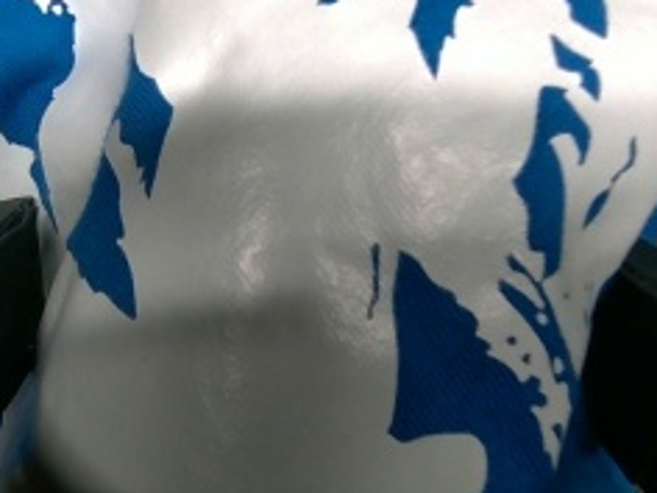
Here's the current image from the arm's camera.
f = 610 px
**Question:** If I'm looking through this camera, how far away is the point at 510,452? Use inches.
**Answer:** 3.0

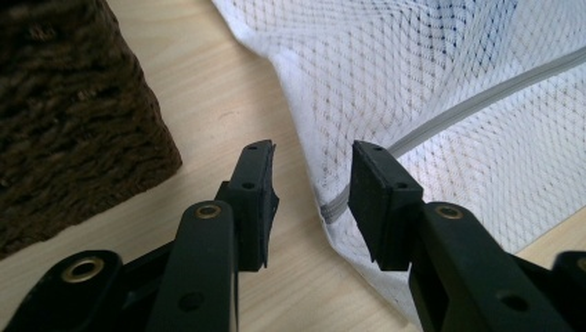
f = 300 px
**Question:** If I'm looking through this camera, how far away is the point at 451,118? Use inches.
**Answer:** 7.5

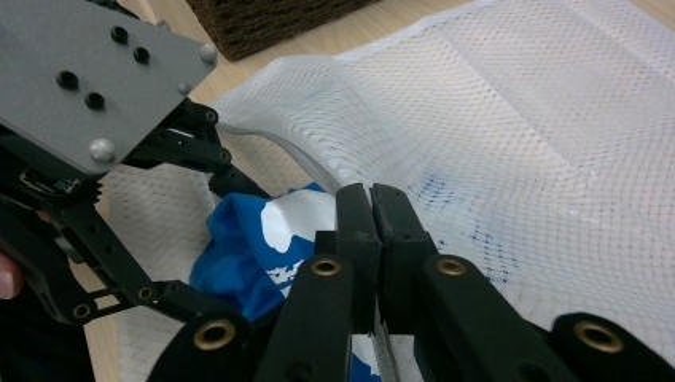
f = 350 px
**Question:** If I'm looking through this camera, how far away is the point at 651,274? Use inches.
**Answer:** 8.1

